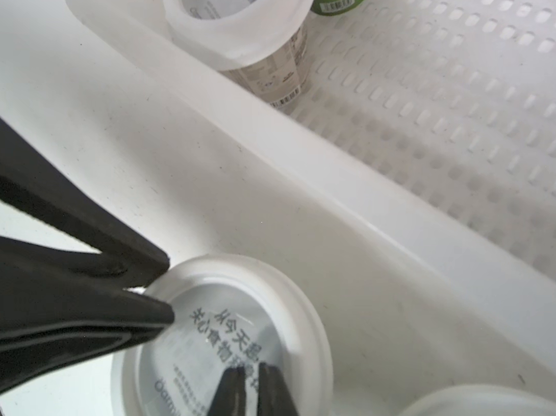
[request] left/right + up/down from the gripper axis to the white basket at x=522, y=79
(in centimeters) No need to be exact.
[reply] right 14 cm, up 6 cm
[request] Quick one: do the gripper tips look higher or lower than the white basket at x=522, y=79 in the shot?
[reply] lower
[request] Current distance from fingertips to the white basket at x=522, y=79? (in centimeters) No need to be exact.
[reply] 20 cm
